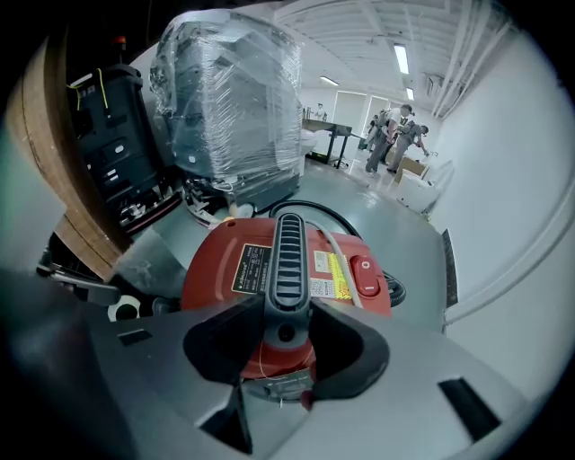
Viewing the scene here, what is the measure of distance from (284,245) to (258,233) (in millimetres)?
45

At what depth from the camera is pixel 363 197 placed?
1192mm

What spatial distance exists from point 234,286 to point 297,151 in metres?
0.892

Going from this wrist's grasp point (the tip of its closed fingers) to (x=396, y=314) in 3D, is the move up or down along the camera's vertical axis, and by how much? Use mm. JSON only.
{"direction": "down", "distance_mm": 326}

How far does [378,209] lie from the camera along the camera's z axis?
1.082 metres

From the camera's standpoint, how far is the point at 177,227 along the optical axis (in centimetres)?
70.3

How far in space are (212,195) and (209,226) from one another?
0.221m

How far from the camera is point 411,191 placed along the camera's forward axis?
1.661 m

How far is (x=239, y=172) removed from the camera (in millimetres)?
573

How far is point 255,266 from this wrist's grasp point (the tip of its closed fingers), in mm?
37

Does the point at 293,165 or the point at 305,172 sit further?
the point at 305,172

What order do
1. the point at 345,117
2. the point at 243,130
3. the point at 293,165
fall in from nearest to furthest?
the point at 243,130 → the point at 293,165 → the point at 345,117

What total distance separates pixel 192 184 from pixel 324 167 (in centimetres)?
151.7

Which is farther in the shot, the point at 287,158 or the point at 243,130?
the point at 287,158

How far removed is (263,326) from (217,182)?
25.03 inches

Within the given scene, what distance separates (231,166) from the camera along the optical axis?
20.82 inches

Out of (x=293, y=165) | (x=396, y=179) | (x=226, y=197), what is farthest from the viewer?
(x=396, y=179)

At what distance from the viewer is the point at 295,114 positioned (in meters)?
0.615

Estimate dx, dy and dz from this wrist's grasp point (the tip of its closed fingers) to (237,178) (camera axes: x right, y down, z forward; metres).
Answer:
(-0.230, -0.296, 0.476)

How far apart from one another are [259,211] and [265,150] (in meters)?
0.372

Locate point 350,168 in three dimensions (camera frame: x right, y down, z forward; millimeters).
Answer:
(1263, -1273, 2483)

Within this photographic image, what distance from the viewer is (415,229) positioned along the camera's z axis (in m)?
0.979

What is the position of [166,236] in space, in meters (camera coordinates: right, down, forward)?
(-0.729, 0.035, 0.648)

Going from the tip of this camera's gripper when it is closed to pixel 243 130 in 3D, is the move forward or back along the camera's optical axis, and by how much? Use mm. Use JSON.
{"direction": "forward", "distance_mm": 361}

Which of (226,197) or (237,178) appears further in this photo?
(226,197)

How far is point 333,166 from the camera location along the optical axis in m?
1.842

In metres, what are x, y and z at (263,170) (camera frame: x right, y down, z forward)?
(-0.130, -0.314, 0.662)
